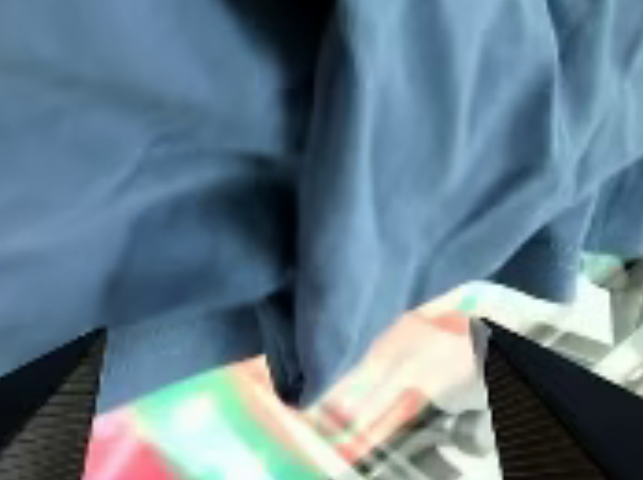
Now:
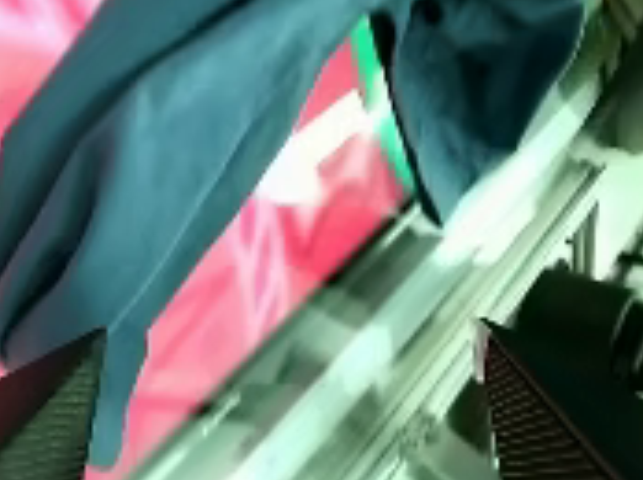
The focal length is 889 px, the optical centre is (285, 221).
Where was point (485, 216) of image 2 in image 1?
out of view
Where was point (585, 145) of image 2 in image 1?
out of view
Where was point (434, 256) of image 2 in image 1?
out of view
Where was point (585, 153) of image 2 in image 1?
out of view
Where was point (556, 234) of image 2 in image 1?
out of view
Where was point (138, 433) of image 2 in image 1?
hidden
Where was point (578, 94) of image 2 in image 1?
out of view
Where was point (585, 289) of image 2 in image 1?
out of view
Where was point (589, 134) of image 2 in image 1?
out of view
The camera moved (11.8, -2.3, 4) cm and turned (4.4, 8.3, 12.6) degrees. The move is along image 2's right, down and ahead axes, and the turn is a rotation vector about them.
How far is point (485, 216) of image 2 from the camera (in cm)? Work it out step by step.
Same point in image 1: out of view, so can't triangulate
Depth by eye ≈ 60.4 cm
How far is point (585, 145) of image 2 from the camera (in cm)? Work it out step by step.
Same point in image 1: out of view, so can't triangulate
Depth by eye ≈ 76.2 cm
